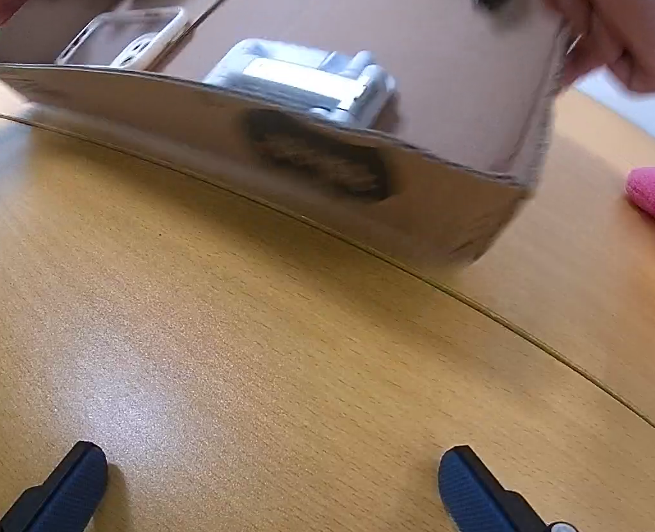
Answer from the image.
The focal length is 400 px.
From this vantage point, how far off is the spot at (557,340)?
Looks like 6.2 inches.
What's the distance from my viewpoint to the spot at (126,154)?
Roughly 9.0 inches.
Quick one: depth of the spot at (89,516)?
Depth: 3.0 inches.
